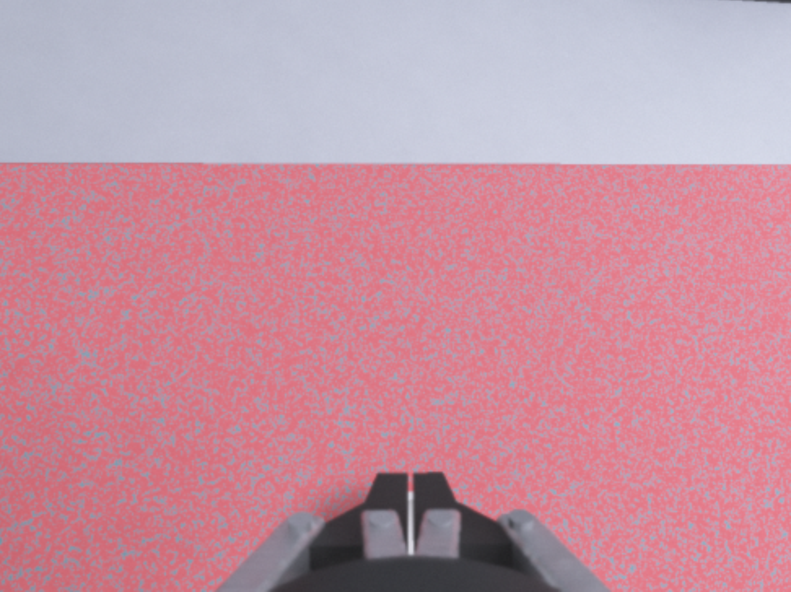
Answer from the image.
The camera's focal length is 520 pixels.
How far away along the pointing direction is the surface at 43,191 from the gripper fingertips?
15.9 cm

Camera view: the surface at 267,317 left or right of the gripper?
left

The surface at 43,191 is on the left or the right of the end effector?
left

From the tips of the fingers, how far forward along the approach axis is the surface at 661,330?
17.4 cm

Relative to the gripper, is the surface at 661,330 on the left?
no

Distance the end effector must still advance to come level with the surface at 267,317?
14.5 cm

